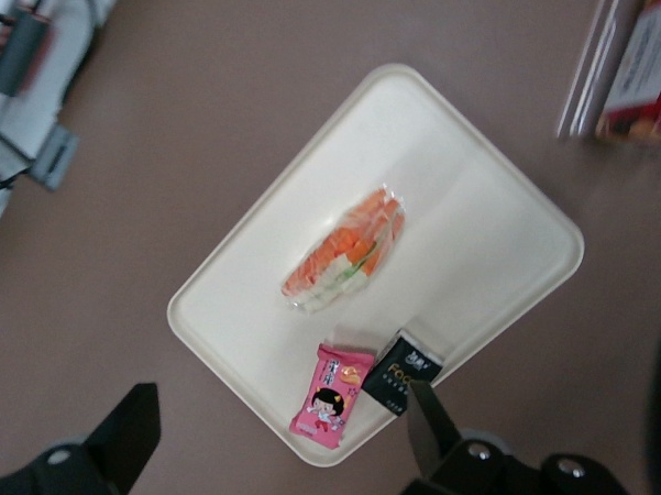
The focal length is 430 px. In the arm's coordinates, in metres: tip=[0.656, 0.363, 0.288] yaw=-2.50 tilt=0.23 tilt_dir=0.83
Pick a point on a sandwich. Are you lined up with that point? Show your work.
Sandwich: pixel (345, 252)
Where the gripper would land: (355, 266)
Gap right in the picture ≈ -0.009 m
Gap up in the picture ≈ 0.010 m
Picture right, in the arm's axes = (cos(yaw), sin(yaw)) = (cos(-2.50), sin(-2.50)) = (-0.801, -0.598)
Picture up, in the arm's axes = (-sin(yaw), cos(yaw)) = (0.598, -0.801)
Move = gap right * picture right + gap up * picture up = -0.009 * (-0.801, -0.598) + 0.010 * (0.598, -0.801) = (0.013, -0.003) m
New position = tip + move = (0.656, 0.363) + (0.013, -0.003) = (0.669, 0.360) m
Length of the move = sqrt(0.013^2 + (-0.003)^2) = 0.013 m
Lined up (within 0.02 m)? 0.013 < 0.02, so yes
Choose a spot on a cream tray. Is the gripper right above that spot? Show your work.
Cream tray: pixel (474, 241)
Where the gripper would land: (355, 266)
Gap right in the picture ≈ 0.104 m
Gap up in the picture ≈ 0.005 m
Picture right, in the arm's axes = (cos(yaw), sin(yaw)) = (cos(-2.50), sin(-2.50)) = (-0.801, -0.598)
Picture up, in the arm's axes = (-sin(yaw), cos(yaw)) = (0.598, -0.801)
Move = gap right * picture right + gap up * picture up = 0.104 * (-0.801, -0.598) + 0.005 * (0.598, -0.801) = (-0.080, -0.066) m
New position = tip + move = (0.656, 0.363) + (-0.080, -0.066) = (0.576, 0.297) m
Length of the move = sqrt((-0.080)^2 + (-0.066)^2) = 0.104 m
Lined up (within 0.02 m)? 0.104 >= 0.02, so no
